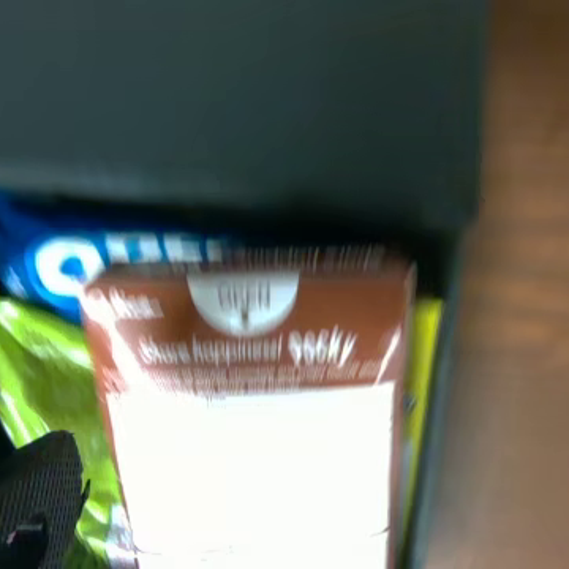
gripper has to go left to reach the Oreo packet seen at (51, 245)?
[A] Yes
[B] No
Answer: [A] Yes
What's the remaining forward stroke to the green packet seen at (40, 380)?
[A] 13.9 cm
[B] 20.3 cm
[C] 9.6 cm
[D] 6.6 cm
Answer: [C] 9.6 cm
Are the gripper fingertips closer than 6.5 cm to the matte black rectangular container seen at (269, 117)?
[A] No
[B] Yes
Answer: [A] No
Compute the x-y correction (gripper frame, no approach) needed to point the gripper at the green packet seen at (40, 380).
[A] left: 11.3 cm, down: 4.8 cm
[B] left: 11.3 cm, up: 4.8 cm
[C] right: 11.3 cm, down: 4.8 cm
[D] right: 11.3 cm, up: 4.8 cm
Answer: [A] left: 11.3 cm, down: 4.8 cm
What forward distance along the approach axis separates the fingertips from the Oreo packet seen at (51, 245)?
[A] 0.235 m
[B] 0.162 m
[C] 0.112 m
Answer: [C] 0.112 m
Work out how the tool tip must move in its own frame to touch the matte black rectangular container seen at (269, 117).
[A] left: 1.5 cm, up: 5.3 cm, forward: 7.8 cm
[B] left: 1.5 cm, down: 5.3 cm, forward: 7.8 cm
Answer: [A] left: 1.5 cm, up: 5.3 cm, forward: 7.8 cm
